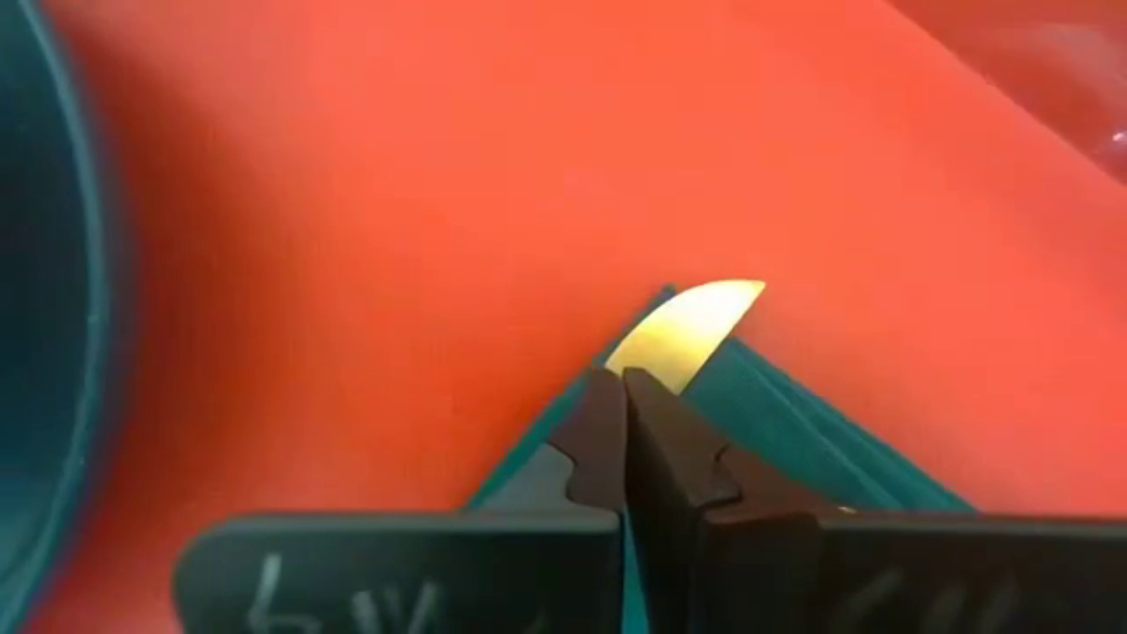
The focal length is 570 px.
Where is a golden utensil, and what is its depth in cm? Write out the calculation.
Pixel: (691, 326)
Edge pixels: (662, 305), (714, 350)
Span in the image = √((714 − 662)² + (350 − 305)²) = 69 px
Physical span ≈ 1.4 cm
Distance from the camera = focal length × physical span ÷ span in the image = 570 × 1.4 ÷ 69 = 11.6 cm
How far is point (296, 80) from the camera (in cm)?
12.2
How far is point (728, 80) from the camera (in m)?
0.120
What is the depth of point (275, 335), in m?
0.120
